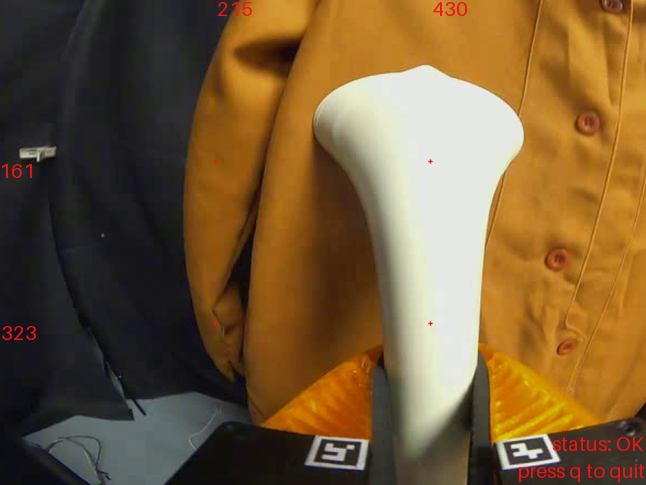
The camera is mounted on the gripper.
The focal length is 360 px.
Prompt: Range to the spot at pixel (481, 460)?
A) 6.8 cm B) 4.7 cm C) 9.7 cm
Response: A

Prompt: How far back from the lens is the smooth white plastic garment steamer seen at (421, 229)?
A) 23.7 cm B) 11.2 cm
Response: B

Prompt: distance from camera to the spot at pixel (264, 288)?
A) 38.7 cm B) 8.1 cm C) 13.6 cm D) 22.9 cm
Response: D

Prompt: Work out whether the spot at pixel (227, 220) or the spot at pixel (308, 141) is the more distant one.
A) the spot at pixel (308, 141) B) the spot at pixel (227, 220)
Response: B

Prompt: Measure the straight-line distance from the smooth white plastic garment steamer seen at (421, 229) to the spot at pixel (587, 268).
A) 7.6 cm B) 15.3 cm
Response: B

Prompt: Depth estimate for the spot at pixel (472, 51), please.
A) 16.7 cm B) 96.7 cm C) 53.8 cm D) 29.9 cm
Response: A

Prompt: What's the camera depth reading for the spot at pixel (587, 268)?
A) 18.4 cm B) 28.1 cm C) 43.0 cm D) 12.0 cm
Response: A

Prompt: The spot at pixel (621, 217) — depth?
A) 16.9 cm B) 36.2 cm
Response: A

